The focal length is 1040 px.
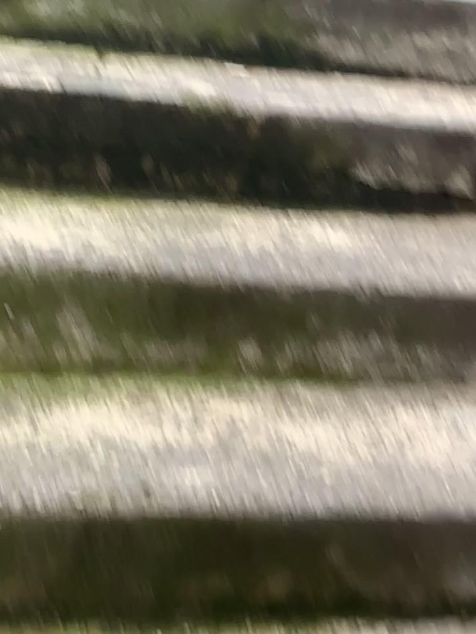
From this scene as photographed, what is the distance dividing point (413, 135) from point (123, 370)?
616 mm

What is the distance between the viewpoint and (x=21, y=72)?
62.4 inches

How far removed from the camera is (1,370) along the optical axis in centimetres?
134

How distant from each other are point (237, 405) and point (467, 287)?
1.17 ft

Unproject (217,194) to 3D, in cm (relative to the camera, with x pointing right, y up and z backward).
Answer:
(-3, 19, -161)

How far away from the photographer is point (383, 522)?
115 centimetres

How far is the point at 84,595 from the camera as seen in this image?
113cm

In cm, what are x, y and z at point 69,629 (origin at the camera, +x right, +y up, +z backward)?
(-18, -33, -113)

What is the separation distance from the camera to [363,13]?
185cm

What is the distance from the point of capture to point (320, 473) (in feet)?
3.93

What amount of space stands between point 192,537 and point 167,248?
1.38ft

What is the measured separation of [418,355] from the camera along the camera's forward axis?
55.3 inches

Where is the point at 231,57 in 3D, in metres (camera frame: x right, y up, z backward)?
(-0.01, 0.44, -1.77)

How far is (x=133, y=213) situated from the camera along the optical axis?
149cm

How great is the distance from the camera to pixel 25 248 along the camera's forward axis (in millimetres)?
1340
